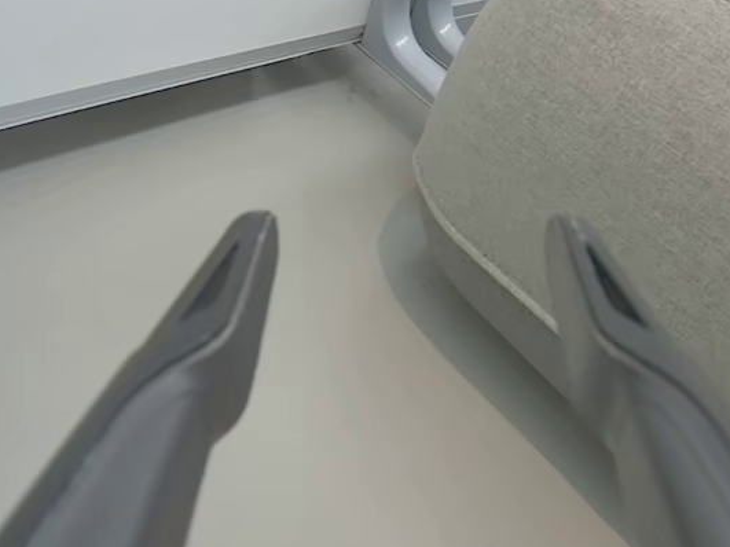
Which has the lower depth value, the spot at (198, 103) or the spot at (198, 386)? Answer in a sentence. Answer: The closer one is the spot at (198, 386).
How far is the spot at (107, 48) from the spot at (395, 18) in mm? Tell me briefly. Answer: About 285 mm, straight-line.
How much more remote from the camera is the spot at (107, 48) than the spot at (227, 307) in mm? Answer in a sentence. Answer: I'd say 398 mm.
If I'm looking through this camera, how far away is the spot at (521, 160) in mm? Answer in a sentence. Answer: It's about 383 mm away.
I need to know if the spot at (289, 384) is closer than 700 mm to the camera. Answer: yes
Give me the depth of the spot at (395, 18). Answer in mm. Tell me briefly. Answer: Maybe 644 mm.
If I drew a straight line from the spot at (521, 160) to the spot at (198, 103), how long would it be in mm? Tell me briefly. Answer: Close to 367 mm.
